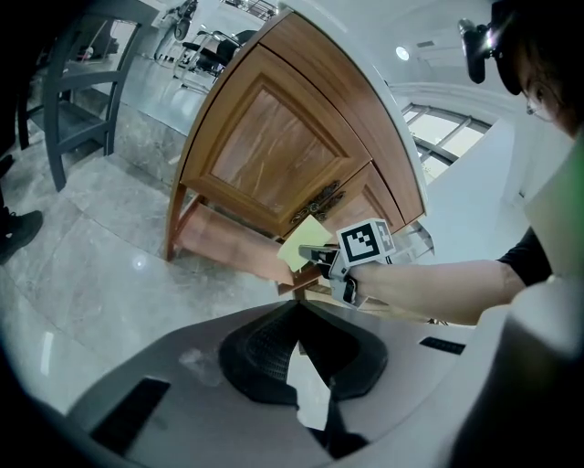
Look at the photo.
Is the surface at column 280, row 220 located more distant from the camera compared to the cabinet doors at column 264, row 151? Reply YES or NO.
YES
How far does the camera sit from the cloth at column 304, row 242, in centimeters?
Its depth is about 33.2 centimeters.
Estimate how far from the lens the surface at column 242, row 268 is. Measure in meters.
Somewhere near 0.522 meters.
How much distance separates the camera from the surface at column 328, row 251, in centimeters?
Approximately 26.2 centimeters.
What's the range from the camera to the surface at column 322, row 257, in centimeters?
Looks like 27.4 centimeters.
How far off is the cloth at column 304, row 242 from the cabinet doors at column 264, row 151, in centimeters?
It's about 21.5 centimeters.
